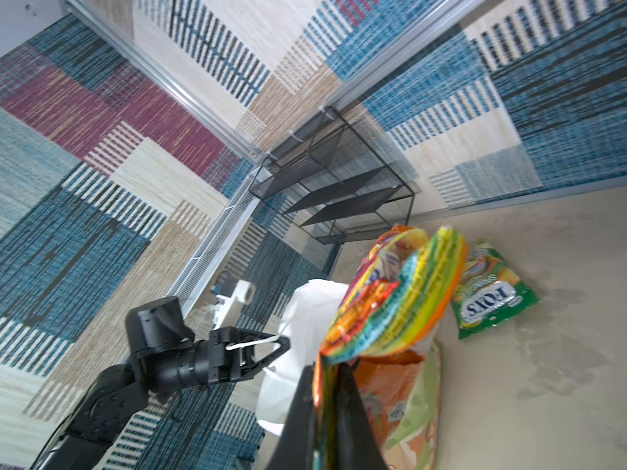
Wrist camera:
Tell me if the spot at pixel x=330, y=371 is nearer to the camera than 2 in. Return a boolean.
false
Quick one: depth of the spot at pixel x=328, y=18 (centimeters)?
44.2 cm
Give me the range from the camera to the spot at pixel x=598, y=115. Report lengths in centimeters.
38.3 cm
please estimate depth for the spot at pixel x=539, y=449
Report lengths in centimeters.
32.5 cm
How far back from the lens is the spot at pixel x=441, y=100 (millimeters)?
478 mm
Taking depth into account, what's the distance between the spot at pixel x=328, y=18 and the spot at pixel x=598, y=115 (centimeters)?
45.0 cm
